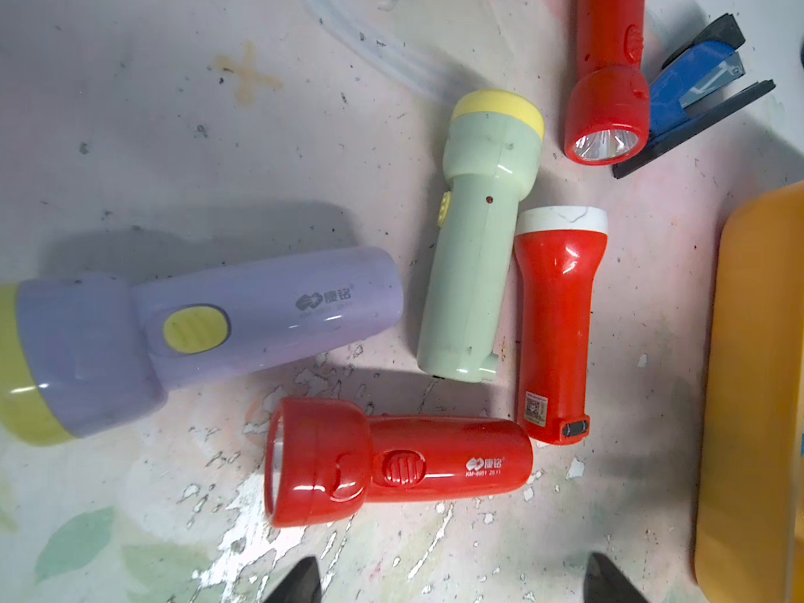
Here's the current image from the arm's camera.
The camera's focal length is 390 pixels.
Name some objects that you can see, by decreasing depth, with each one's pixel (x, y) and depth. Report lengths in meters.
blue stapler: [701, 67], 0.265 m
red flashlight: [559, 251], 0.195 m
light green flashlight: [491, 161], 0.171 m
red flashlight: [325, 459], 0.137 m

